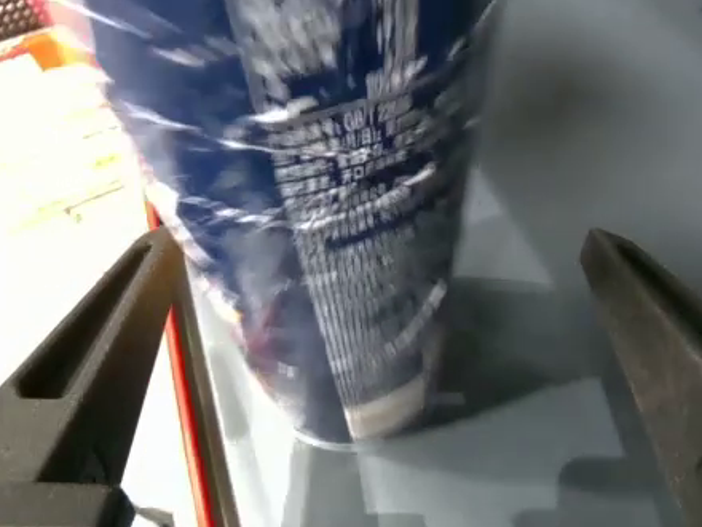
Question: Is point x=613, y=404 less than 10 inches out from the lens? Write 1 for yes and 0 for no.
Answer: 1

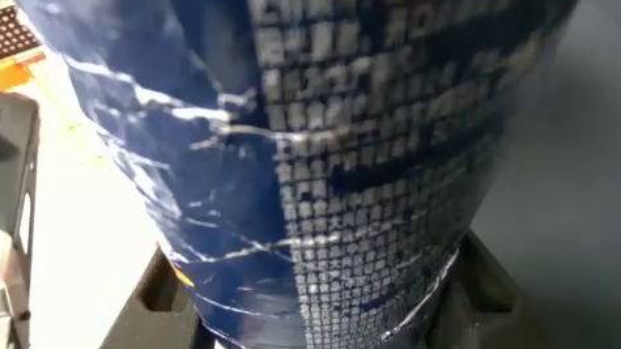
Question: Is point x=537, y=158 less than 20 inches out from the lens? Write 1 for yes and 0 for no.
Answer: 1

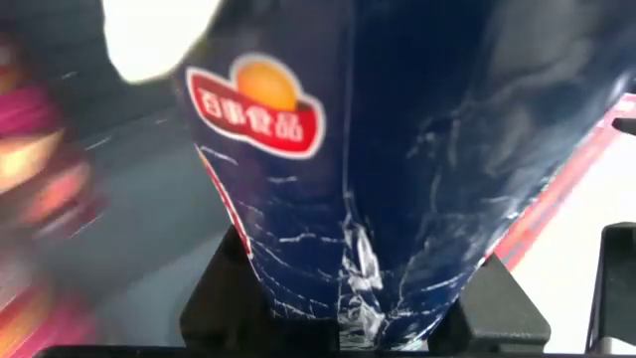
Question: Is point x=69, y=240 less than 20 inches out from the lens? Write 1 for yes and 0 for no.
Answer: 1

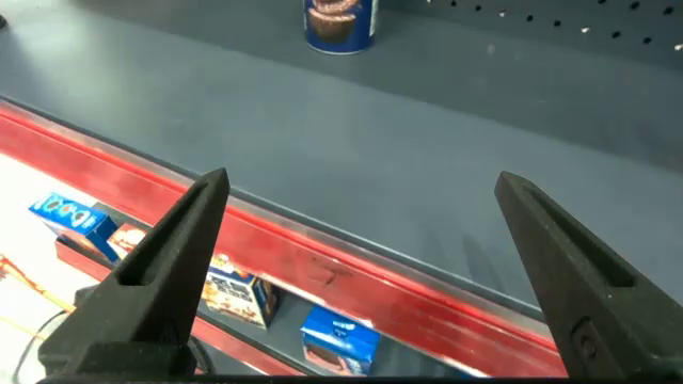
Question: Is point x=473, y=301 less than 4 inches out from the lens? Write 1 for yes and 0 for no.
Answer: 0

